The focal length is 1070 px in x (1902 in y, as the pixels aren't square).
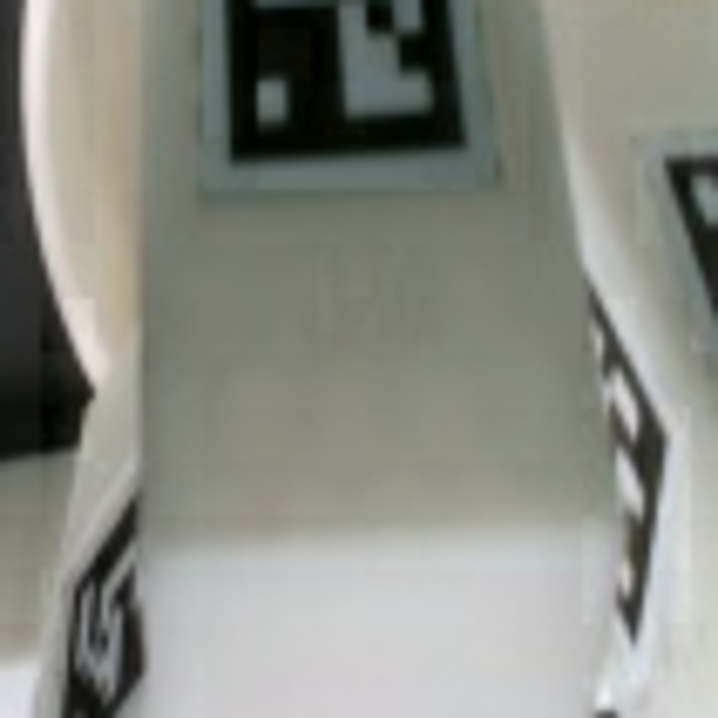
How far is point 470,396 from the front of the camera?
8.2 cm

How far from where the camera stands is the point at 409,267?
8.6 centimetres

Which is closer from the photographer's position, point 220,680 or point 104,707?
point 220,680

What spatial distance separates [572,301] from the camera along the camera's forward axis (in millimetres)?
86

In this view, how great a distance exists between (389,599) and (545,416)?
0.014 meters

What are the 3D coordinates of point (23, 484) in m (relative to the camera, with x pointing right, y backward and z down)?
(-0.065, -0.203, 0.014)

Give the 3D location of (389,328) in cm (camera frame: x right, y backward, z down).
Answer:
(0.2, -8.4, -0.1)

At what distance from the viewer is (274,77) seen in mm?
91

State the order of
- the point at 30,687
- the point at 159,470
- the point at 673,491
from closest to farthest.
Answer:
1. the point at 159,470
2. the point at 673,491
3. the point at 30,687

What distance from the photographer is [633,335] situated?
4.93 inches

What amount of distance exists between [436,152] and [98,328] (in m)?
0.084

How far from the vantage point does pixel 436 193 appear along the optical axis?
0.289 feet

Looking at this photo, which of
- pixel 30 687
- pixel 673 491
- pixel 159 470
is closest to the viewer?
pixel 159 470

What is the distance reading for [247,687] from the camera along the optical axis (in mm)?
83

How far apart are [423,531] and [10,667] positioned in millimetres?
126

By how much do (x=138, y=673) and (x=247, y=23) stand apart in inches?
2.13

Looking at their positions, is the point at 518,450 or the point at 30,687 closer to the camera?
the point at 518,450

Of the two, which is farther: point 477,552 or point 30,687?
point 30,687

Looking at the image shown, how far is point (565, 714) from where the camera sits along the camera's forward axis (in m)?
0.089

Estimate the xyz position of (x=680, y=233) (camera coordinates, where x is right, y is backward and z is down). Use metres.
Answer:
(0.037, -0.126, -0.008)

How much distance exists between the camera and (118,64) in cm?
16.1
